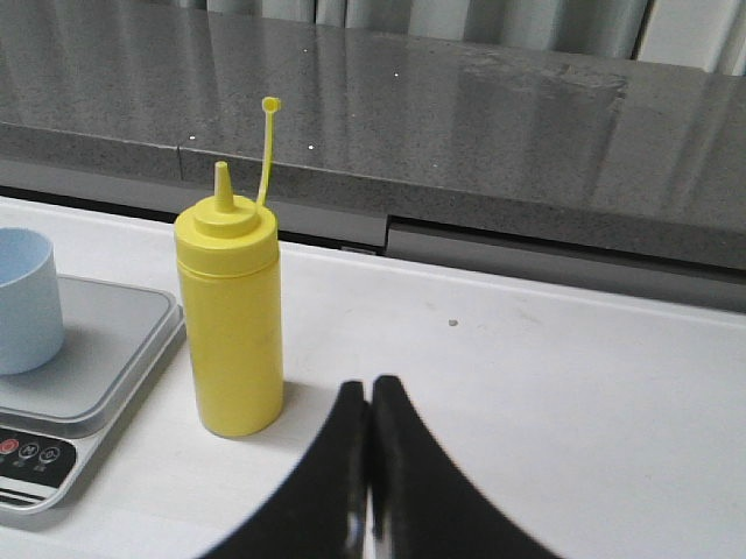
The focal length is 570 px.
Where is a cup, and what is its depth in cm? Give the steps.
Location: (32, 331)
Opposite edges: (32, 231), (32, 368)
Apparent size = 368 - 231 = 137 px
Physical size ≈ 9.5 cm
Distance from the camera = focal length × physical size / apparent size = 570 × 9.5 / 137 = 39.5 cm
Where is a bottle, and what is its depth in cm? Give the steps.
Location: (226, 233)
Opposite edges: (179, 268), (279, 266)
Apparent size = √((279 - 179)² + (268 - 266)²) = 100 px
Physical size ≈ 5.8 cm
Distance from the camera = focal length × physical size / apparent size = 570 × 5.8 / 100 = 33.1 cm
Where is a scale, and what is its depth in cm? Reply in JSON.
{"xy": [61, 407], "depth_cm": 37.9}
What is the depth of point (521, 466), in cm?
40.9
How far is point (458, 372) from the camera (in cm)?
48.3
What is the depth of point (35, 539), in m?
0.341
